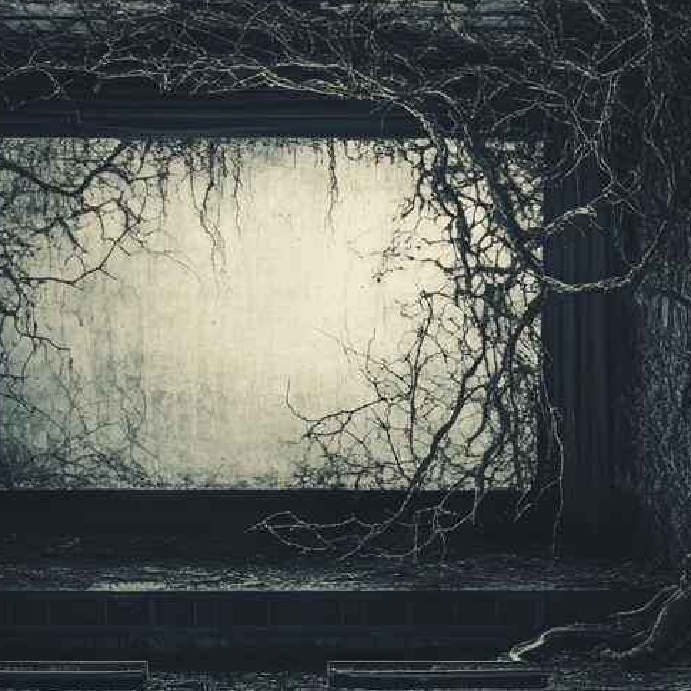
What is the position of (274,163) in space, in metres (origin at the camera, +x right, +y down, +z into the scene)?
(-0.78, -1.92, 10.86)

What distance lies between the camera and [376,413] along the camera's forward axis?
10583 mm

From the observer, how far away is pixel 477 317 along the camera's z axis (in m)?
10.4

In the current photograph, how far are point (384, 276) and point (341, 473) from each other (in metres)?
2.12

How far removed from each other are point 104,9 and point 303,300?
3614 millimetres

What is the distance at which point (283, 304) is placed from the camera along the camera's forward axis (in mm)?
10694

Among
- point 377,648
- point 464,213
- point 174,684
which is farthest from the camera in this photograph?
point 464,213

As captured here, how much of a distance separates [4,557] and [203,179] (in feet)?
14.7

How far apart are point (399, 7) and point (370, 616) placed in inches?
200

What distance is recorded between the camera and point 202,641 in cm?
801

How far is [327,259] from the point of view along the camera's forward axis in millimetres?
10788

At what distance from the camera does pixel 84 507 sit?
10.7 m

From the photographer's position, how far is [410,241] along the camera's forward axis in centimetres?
1065

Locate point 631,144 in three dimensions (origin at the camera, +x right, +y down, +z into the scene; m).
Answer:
(2.70, -1.89, 10.16)

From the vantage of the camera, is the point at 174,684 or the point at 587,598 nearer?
the point at 174,684

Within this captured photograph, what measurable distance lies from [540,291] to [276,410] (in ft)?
9.69

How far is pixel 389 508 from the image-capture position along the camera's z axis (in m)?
10.9

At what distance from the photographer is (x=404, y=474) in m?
10.5

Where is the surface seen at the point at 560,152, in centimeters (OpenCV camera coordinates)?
(218, -196, 1085)

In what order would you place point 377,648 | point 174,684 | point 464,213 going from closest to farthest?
point 174,684 < point 377,648 < point 464,213

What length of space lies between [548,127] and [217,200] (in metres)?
3.45

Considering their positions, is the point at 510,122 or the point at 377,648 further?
the point at 510,122
